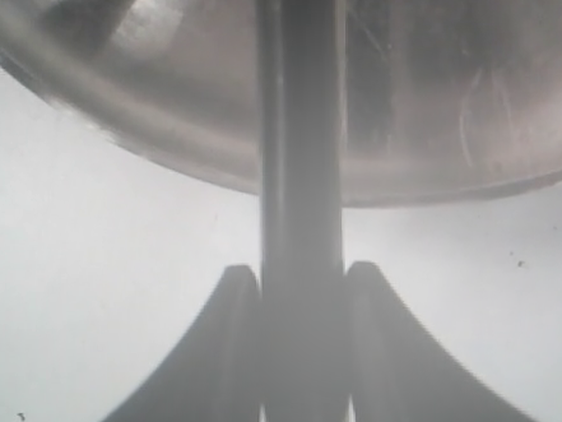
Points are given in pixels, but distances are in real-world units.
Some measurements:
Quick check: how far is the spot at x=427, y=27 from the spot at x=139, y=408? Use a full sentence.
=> The vector from the spot at x=427, y=27 to the spot at x=139, y=408 has a length of 0.104 m.
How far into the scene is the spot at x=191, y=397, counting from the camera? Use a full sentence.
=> Looking through the camera, the spot at x=191, y=397 is about 0.078 m away.
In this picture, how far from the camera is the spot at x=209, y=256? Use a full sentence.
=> The spot at x=209, y=256 lies at roughly 0.175 m from the camera.
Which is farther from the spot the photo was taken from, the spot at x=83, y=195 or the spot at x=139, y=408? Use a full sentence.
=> Of the spot at x=83, y=195 and the spot at x=139, y=408, the one sitting further away is the spot at x=83, y=195.
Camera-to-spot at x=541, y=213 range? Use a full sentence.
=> The camera is separated from the spot at x=541, y=213 by 0.149 m.
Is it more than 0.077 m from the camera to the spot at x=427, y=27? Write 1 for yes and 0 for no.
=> 1
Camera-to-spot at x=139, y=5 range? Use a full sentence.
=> Relative to the camera, the spot at x=139, y=5 sits at a depth of 0.151 m.
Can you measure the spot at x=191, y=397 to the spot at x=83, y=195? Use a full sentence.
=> The 3D distance between the spot at x=191, y=397 and the spot at x=83, y=195 comes to 0.115 m.
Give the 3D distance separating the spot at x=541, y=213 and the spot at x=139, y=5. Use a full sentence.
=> From the spot at x=541, y=213 to the spot at x=139, y=5 it is 0.109 m.
